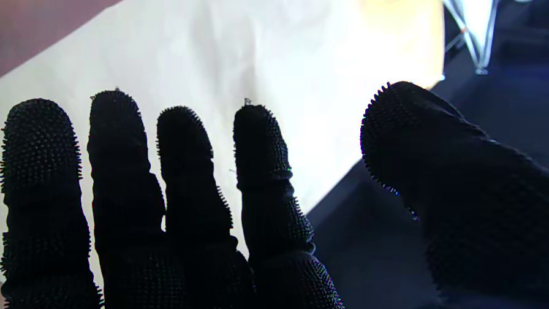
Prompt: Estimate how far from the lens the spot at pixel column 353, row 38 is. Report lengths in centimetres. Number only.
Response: 106.0

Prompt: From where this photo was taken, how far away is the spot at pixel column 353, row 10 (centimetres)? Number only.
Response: 101.8

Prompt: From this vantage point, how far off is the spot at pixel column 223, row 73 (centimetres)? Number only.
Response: 86.6

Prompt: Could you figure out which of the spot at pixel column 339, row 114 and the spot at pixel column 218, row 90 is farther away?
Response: spot at pixel column 339, row 114

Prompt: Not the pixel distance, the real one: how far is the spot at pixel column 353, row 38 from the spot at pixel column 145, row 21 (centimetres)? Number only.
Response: 63.5

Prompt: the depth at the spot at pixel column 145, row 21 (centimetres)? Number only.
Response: 71.4

